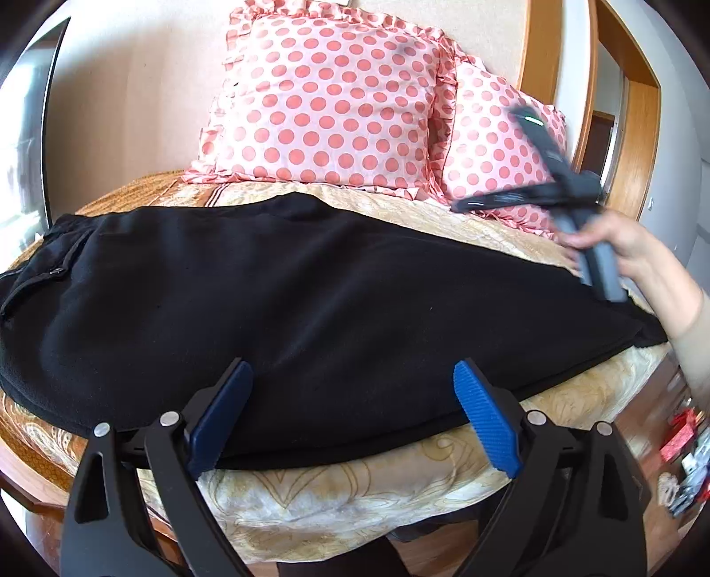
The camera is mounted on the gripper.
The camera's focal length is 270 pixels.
Input: Distance of the bed at (x=355, y=502) from the lens? Tell me briefly. Not visible? Then just say null.
Output: Estimated at 8.7 centimeters.
Input: depth from camera for point (x=278, y=511)
Answer in a sentence.
Output: The camera is 7.6 centimeters from point (x=278, y=511).
Input: What's the depth to the black pants at (x=311, y=320)? Answer in a sentence. Not visible? Then just say null.
Output: It's 15.8 centimeters away.
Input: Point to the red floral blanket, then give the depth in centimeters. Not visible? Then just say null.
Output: null
Input: How much is the distance from point (x=201, y=144) to point (x=366, y=440)? Tell me briefly.
Output: Just about 59.3 centimeters.
